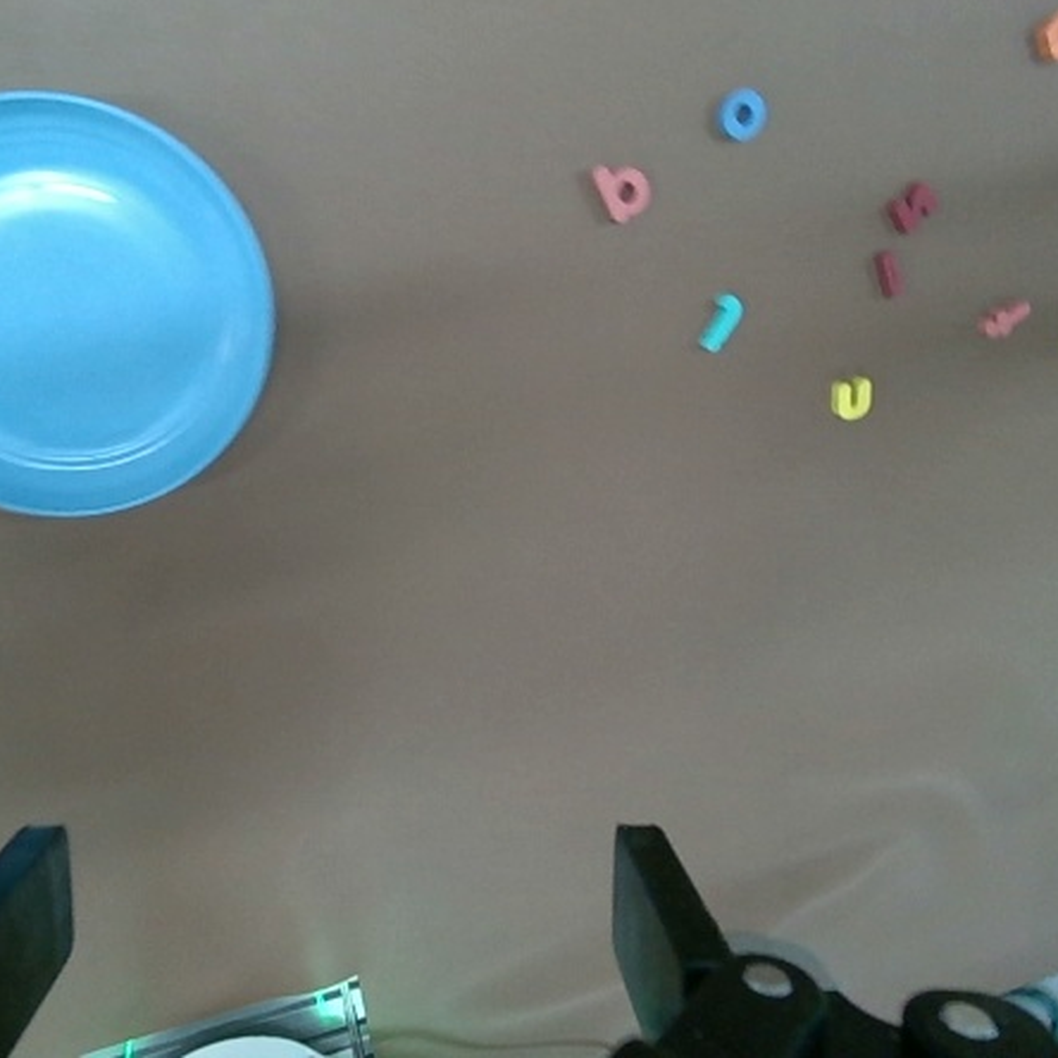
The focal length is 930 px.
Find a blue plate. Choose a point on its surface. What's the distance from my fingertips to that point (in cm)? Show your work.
Where the fingertips would meet: pixel (345, 845), depth ≈ 16.4 cm
Blue plate: pixel (48, 301), depth ≈ 44.6 cm
Ahead = object depth − fingertip depth = 44.6 − 16.4 = 28.2 cm
Right of the fingertips ≈ -16.1 cm
Down from the fingertips ≈ -15.7 cm
Straight-line distance = √(ahead² + right² + down²) = √(28.2² + (-16.1)² + (-15.7)²) = 36.1 cm
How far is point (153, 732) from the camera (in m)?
0.543
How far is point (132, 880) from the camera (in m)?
0.576
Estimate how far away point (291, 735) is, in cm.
56.8
